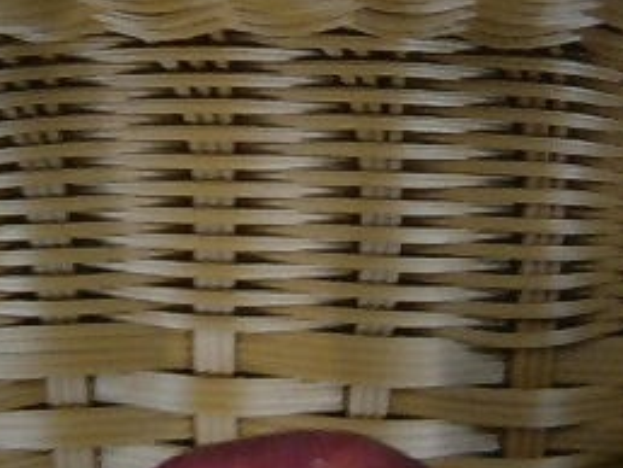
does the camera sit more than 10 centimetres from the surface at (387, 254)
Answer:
Yep
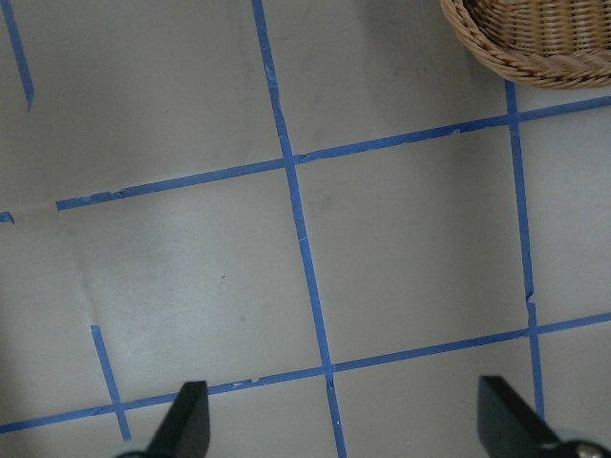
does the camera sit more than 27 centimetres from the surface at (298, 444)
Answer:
Yep
